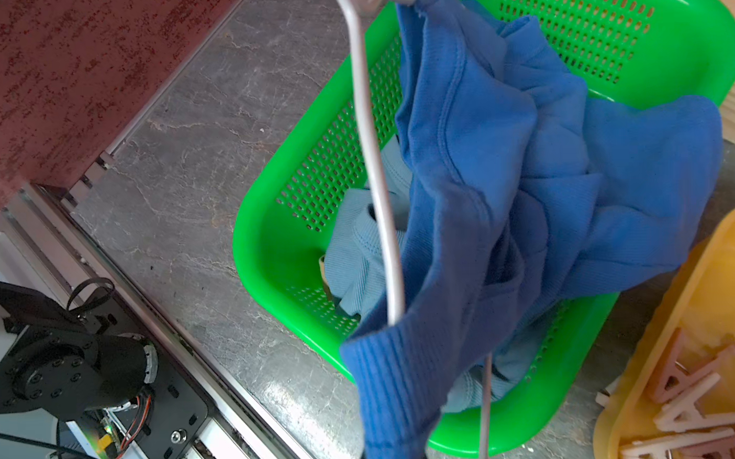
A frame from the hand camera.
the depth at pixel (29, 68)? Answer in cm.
Roughly 46 centimeters from the viewpoint.
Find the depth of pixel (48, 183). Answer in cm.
Somewhere near 53 centimeters.
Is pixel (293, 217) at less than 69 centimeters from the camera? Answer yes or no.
yes
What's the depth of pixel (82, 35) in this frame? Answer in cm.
Pixel (82, 35) sits about 48 centimeters away.
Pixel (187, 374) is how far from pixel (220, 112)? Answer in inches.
It comes to 12 inches.
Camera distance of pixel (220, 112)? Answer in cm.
Approximately 47 centimeters.
